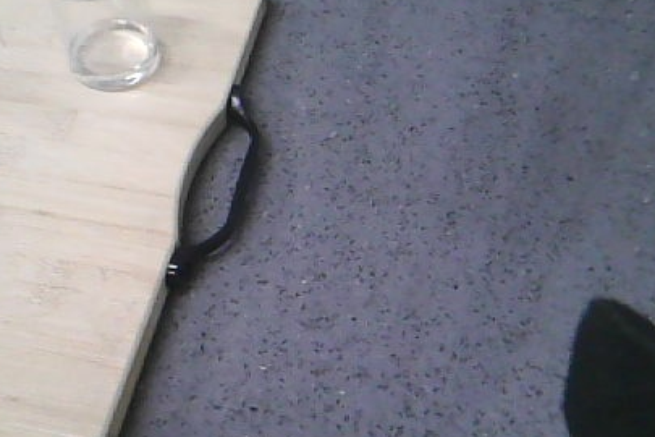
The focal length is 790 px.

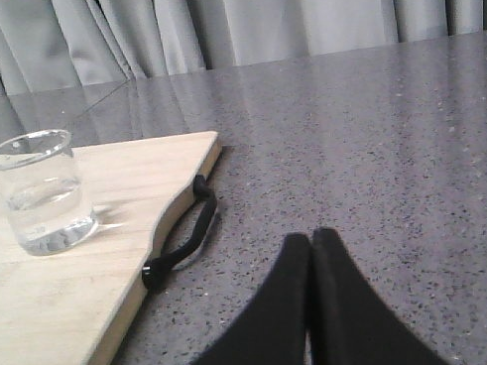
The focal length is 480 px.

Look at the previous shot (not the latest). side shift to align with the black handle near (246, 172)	1.7cm left.
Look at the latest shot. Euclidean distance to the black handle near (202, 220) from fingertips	20.3cm.
